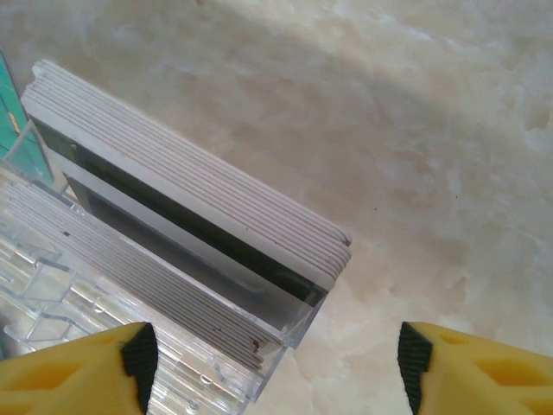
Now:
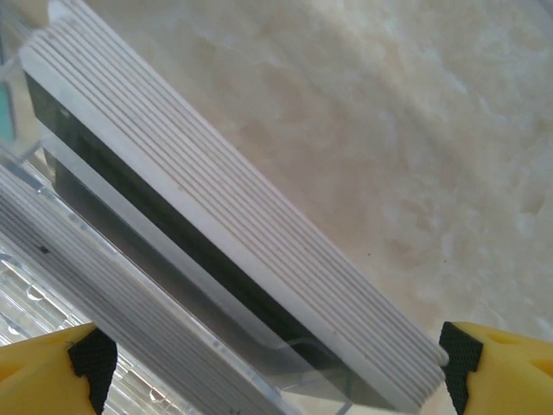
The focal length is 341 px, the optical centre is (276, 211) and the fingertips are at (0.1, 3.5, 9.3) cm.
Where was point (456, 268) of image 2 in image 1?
[471, 201]
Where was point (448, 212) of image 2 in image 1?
[446, 150]
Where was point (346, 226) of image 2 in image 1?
[346, 189]
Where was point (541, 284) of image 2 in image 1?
out of view
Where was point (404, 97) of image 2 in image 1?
[370, 62]
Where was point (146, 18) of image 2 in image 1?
[140, 73]
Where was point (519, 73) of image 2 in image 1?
[481, 4]
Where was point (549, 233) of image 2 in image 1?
out of view
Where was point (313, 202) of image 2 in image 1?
[309, 176]
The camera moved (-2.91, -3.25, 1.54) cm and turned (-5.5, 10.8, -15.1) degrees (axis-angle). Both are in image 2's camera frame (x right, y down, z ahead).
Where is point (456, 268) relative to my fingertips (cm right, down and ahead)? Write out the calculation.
Match in image 1: (471, 201)
Lens distortion: small
With the camera's turn undone = (471, 201) rotated by (5.5, -10.8, 15.1) degrees = (394, 210)
Disparity in x = 394 - 456 = -62 px
Pixels from centre = 394 - 276 = 118 px
Depth = (focal length × move right - pixels from centre × move ahead) / disparity = (341 × (-2.91) - 118 × 1.54) / (-62) = (-992.31 - 181.72) / (-62) = -1174.03 / (-62) = 18.9 cm
Right of the camera = (x - centre x) × depth / focal length = (456 - 276) × 18.9 / 341 = 10.0 cm
Down from the camera = (y - centre y) × depth / focal length = (268 - 211) × 18.9 / 341 = 3.2 cm
Offset = (right, down, depth) - fingertips = (10.0, 3.2, 18.9) - (0.1, 3.5, 9.3) = (9.9, -0.3, 9.6) cm
Would the fingertips close on that exact spot? no
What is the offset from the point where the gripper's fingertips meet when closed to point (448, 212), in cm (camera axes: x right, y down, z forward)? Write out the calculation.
Match in image 1: (446, 150)
Lens distortion: small
With the camera's turn undone = (446, 150) rotated by (5.5, -10.8, 15.1) degrees = (388, 158)
Disparity in x = 388 - 448 = -60 px
Pixels from centre = 388 - 276 = 112 px
Depth = (focal length × move right - pixels from centre × move ahead) / disparity = (341 × (-2.91) - 112 × 1.54) / (-60) = (-992.31 - 172.48) / (-60) = -1164.79 / (-60) = 19.4 cm
Right of the camera = (x - centre x) × depth / focal length = (448 - 276) × 19.4 / 341 = 9.8 cm
Down from the camera = (y - centre y) × depth / focal length = (212 - 211) × 19.4 / 341 = 0.1 cm
Offset = (right, down, depth) - fingertips = (9.8, 0.1, 19.4) - (0.1, 3.5, 9.3) = (9.7, -3.4, 10.1) cm
Would the fingertips close on that exact spot? no
